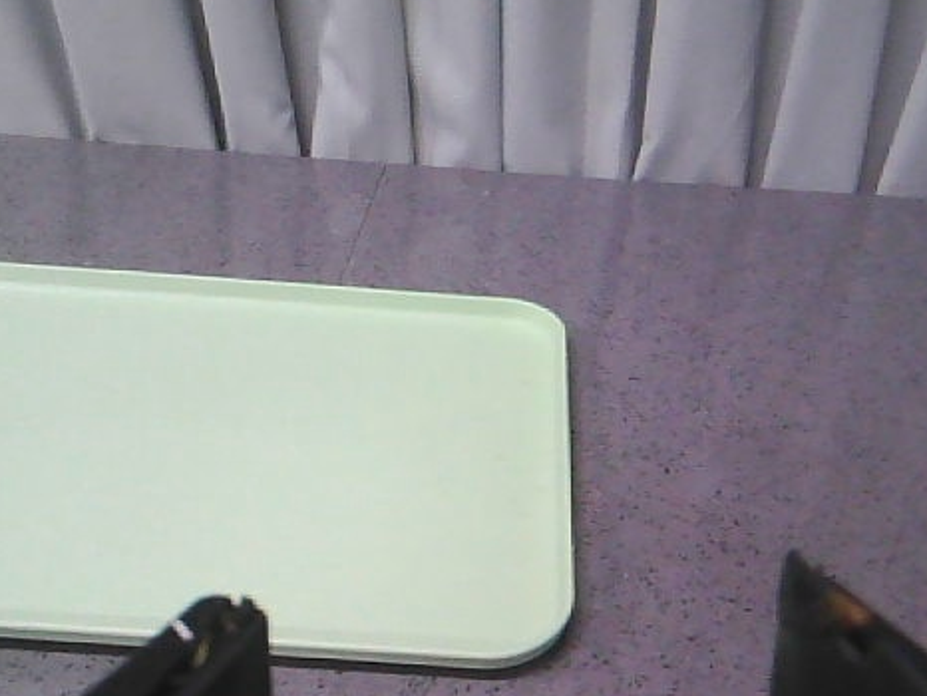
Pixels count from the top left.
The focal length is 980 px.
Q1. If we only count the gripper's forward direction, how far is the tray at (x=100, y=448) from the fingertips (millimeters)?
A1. 312 mm.

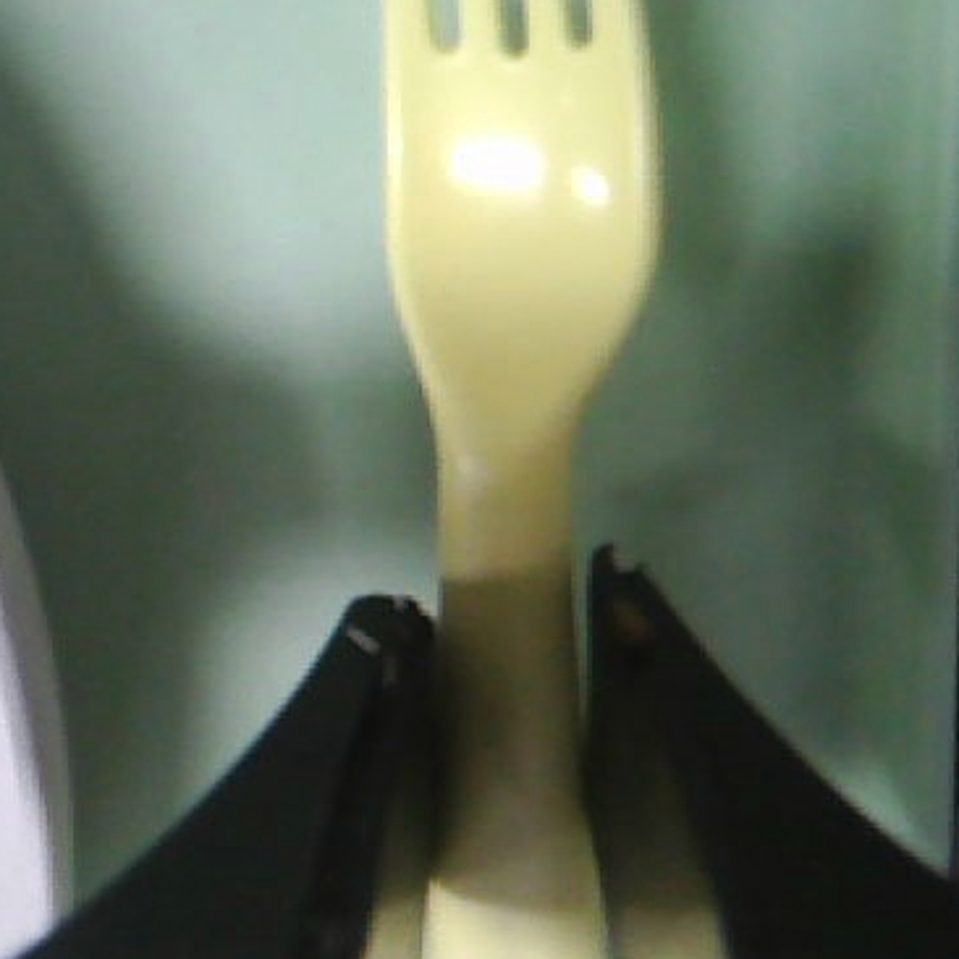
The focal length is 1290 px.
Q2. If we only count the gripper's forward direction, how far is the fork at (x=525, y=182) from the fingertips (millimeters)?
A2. 12 mm.

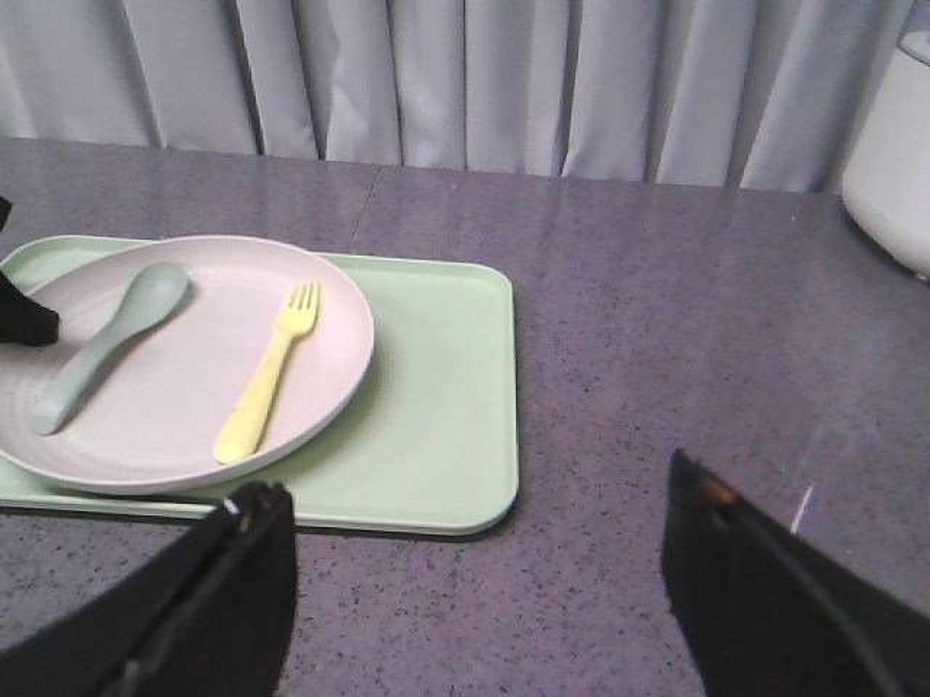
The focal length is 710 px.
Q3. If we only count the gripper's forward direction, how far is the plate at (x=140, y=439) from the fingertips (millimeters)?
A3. 255 mm.

